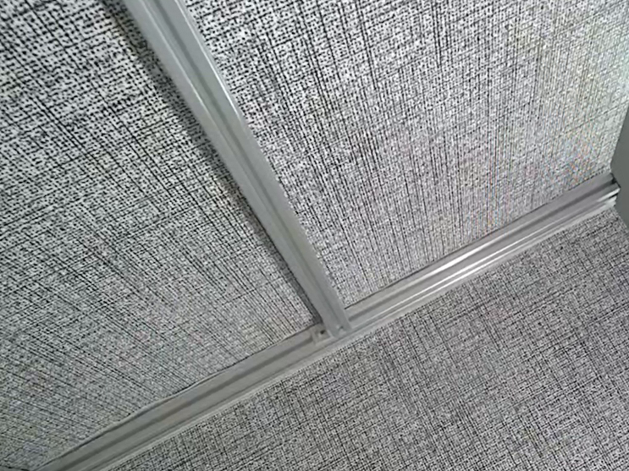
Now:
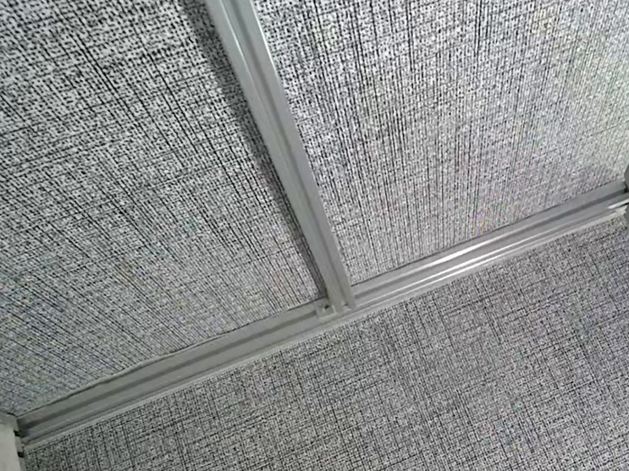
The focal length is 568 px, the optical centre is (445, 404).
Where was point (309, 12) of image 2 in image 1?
[263, 45]
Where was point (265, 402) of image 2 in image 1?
[270, 432]
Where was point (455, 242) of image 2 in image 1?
[445, 253]
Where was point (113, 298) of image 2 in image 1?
[109, 347]
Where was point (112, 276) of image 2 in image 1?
[105, 325]
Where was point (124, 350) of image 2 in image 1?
[128, 396]
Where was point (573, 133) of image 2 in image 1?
[551, 130]
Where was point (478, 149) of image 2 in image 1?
[455, 158]
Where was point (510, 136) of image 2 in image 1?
[486, 142]
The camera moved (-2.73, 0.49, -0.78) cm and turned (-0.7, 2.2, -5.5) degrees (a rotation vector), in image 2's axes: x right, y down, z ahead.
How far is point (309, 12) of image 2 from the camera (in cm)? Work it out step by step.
Match in image 1: (263, 45)
Lens distortion: small, but non-square pixels can throw off triangulation
Estimated depth ≈ 45.0 cm
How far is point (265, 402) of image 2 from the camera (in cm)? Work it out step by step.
Match in image 1: (270, 432)
Lens distortion: small
Corrected for the turn = (270, 432) rotated by (0.7, -2.2, 5.5) degrees = (244, 407)
Shift in x = 244 − 265 = -21 px
Pixels from centre = 244 − 445 = -201 px
Depth = (focal length × move right − pixels from centre × move ahead) ÷ shift = (568 × (-2.73) − (-201) × (-0.78)) ÷ (-21) = (-1550.64 − 156.78) ÷ (-21) = -1707.42 ÷ (-21) = 81.3 cm
